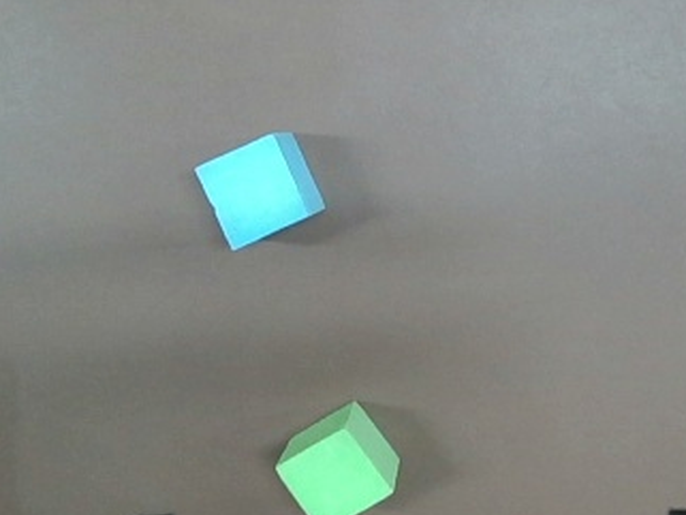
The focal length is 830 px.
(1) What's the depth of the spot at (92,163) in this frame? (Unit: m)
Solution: 0.646 m
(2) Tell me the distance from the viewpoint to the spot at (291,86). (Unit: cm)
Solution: 61.3 cm
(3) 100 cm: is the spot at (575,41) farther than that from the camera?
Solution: No
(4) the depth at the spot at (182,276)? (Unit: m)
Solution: 0.649 m
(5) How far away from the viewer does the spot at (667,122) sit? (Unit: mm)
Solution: 573 mm
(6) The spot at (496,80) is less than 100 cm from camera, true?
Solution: Yes
